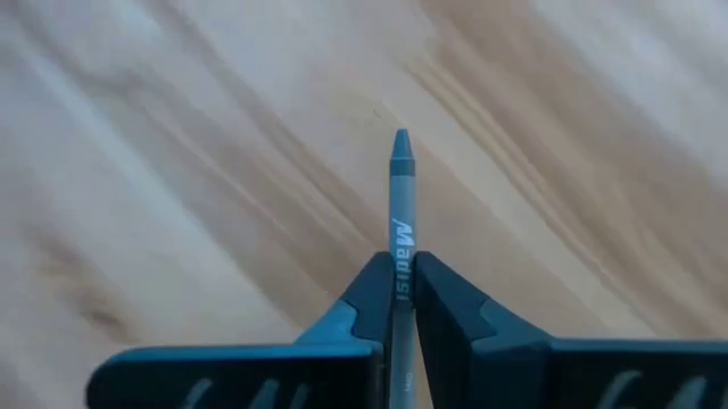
Operator: The surface at (578,124) further away than the grey crayon at (400,186)? Return a boolean.
Robot: true
Operator: distance camera the surface at (540,182)
Answer in m.
Robot: 0.149 m
Operator: At what distance from the camera does the surface at (640,88) appear? Answer in m.
Robot: 0.153 m
Operator: At what distance from the camera does the surface at (645,301) appear? Answer in m.
Robot: 0.144 m
Operator: What distance is the surface at (139,22) from the camera at? Answer in m.
Robot: 0.157 m
Operator: I want to know how far the surface at (41,31) is from the camera. Answer in m.
Robot: 0.157 m
Operator: distance from camera to the surface at (116,148)? Answer in m.
Robot: 0.151 m
Operator: Find the real distance, not the image one, between the surface at (116,148) and the surface at (578,124). Answer in m.
Robot: 0.192 m
